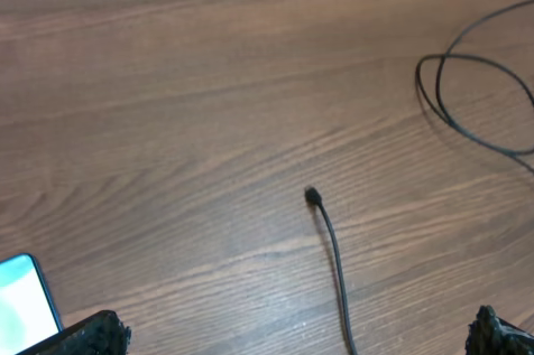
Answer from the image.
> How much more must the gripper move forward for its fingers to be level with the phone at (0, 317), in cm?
15.0 cm
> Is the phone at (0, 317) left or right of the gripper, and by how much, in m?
0.243 m to the left
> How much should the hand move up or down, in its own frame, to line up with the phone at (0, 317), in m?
0.140 m down
